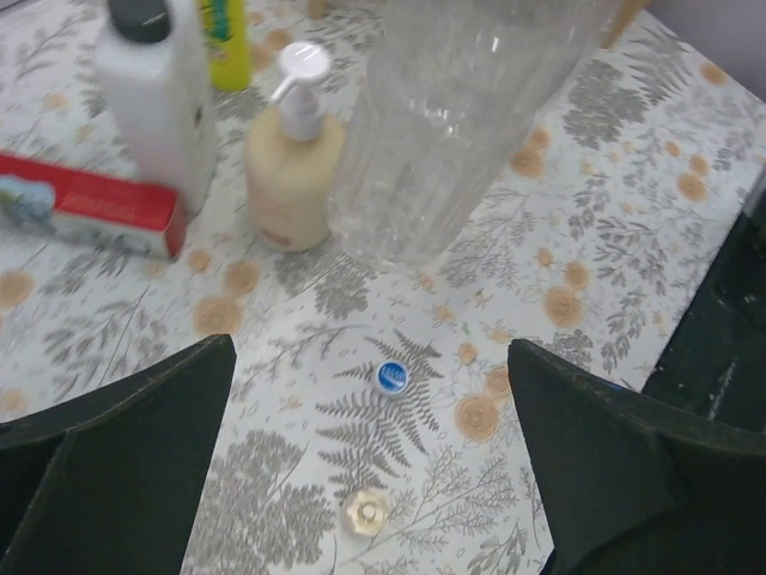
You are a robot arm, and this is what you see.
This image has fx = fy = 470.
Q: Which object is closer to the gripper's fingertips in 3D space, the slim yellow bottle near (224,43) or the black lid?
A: The black lid.
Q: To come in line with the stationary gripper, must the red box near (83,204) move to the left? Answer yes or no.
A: No.
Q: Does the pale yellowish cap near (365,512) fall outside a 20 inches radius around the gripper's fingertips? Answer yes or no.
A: No.
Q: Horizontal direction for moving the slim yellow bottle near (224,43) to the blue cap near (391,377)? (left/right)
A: Right.
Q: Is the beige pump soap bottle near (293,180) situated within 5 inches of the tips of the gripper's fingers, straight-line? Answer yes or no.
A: No.
